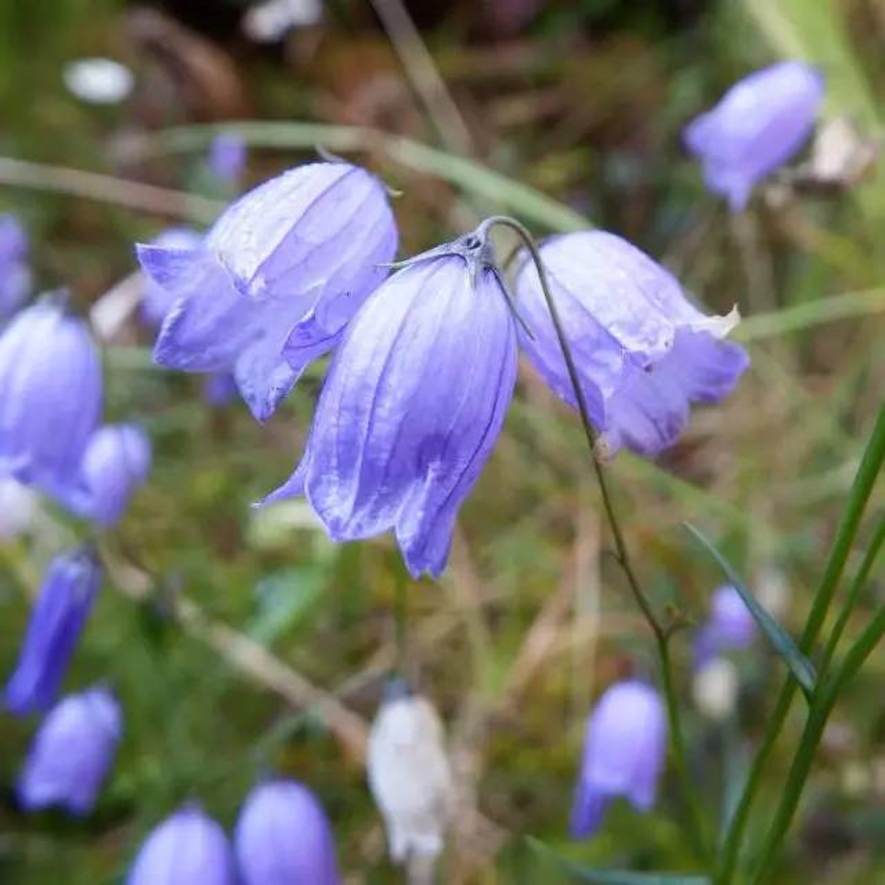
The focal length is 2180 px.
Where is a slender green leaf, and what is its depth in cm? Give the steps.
Position in the image: (765, 620)
Edges: (690, 523), (813, 689)
Span in pixels = sqrt((813 - 690)^2 + (689 - 523)^2) = 207 px
True span: about 1.3 cm
Distance from the camera = focal length * true span / span in pixels = 2180 * 1.3 / 207 = 13.7 cm
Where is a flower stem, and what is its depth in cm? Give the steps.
Position in the image: (621, 542)
Edges: (516, 221), (704, 858)
Span in pixels = sqrt((704 - 516)^2 + (858 - 221)^2) = 664 px
True span: about 4.4 cm
Distance from the camera = focal length * true span / span in pixels = 2180 * 4.4 / 664 = 14.4 cm
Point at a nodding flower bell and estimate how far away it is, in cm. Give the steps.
Position in the image: (412, 405)
Edges: (365, 535), (473, 234)
Span in pixels = sqrt((473 - 365)^2 + (535 - 234)^2) = 320 px
True span: about 2.0 cm
Distance from the camera = focal length * true span / span in pixels = 2180 * 2.0 / 320 = 13.6 cm
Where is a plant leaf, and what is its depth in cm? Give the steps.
Position in the image: (614, 874)
Edges: (528, 845), (710, 884)
Span in pixels = sqrt((710 - 528)^2 + (884 - 845)^2) = 186 px
True span: about 1.3 cm
Distance from the camera = focal length * true span / span in pixels = 2180 * 1.3 / 186 = 15.2 cm
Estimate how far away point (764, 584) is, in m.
0.240
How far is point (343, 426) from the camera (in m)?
0.136
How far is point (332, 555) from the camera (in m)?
0.222
